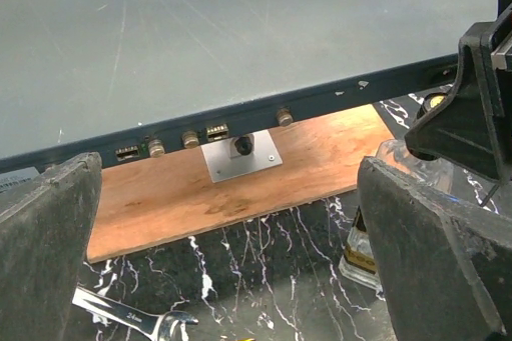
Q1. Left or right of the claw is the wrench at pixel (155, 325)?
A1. Left.

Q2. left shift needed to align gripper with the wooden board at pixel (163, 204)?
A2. Yes.

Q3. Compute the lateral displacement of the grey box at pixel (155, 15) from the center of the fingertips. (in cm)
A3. Left: 6 cm.

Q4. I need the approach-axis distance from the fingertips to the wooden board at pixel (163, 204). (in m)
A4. 0.19 m.

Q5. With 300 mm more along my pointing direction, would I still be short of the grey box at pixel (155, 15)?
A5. No.

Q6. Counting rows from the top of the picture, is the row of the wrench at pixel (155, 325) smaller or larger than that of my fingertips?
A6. Larger.

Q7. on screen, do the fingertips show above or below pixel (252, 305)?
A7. Above.

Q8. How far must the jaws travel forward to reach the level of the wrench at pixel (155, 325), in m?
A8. 0.04 m.

